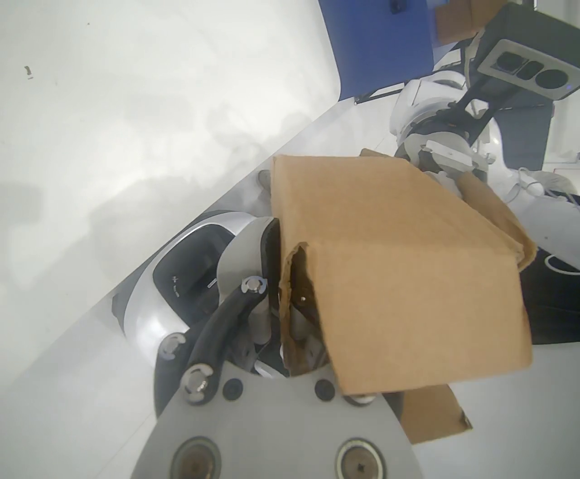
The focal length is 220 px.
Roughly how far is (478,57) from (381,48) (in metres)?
0.457

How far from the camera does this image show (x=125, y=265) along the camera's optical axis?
251 millimetres

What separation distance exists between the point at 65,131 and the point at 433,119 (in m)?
0.368

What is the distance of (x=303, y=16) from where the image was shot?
39.4 centimetres

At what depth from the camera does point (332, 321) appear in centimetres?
6.1

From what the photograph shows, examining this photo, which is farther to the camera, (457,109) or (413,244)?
(457,109)

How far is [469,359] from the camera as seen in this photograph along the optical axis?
61 mm

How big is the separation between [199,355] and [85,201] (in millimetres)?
249

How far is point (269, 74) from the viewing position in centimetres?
35.9

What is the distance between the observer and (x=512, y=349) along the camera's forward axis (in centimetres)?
6.3

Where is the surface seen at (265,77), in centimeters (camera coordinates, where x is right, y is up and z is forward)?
(-2.7, 27.1, 35.5)

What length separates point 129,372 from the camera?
2.662 feet

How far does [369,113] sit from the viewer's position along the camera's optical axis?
1.976 metres

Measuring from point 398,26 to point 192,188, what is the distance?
54.4 centimetres

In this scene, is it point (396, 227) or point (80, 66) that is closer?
point (396, 227)

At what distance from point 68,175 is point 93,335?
0.810 meters

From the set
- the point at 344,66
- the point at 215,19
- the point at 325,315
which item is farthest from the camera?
the point at 344,66

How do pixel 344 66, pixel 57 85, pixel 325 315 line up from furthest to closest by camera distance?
pixel 344 66, pixel 57 85, pixel 325 315

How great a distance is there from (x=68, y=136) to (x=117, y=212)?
0.282ft

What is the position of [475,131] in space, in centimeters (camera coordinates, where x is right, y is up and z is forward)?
(18.7, 10.4, 19.7)

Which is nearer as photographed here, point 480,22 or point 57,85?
point 57,85

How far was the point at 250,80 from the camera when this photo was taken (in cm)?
33.6

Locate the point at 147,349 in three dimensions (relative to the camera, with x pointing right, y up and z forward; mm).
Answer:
(-363, -298, 572)
